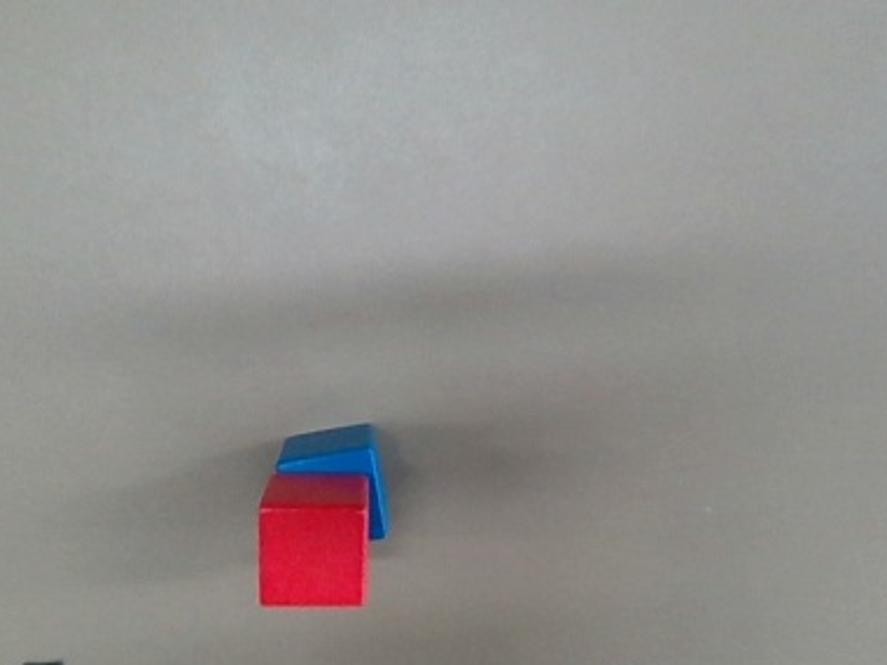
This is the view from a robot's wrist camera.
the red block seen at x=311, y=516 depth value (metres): 0.406
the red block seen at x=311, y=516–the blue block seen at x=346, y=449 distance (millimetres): 60
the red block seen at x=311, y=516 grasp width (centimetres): 4.8
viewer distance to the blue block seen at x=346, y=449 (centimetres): 45.9
